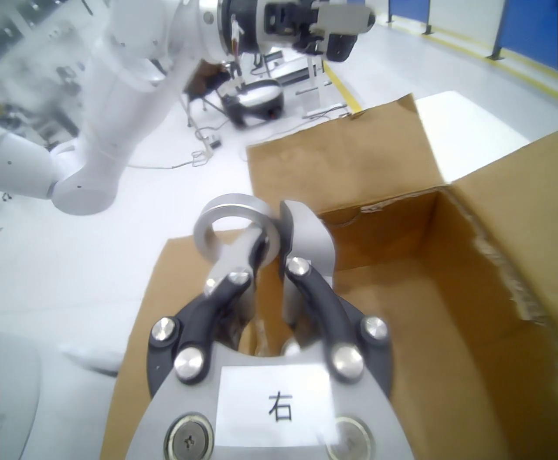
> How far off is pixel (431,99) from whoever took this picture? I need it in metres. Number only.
0.58
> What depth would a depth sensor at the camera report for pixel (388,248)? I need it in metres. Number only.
0.31
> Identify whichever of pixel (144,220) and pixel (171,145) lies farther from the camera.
pixel (171,145)
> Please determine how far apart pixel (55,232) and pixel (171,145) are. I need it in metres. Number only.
1.76
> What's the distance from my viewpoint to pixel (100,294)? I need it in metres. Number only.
1.63
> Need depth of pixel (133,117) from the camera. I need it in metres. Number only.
0.29
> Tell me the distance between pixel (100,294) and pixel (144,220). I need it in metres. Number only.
0.73
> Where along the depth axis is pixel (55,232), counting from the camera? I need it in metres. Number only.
2.41
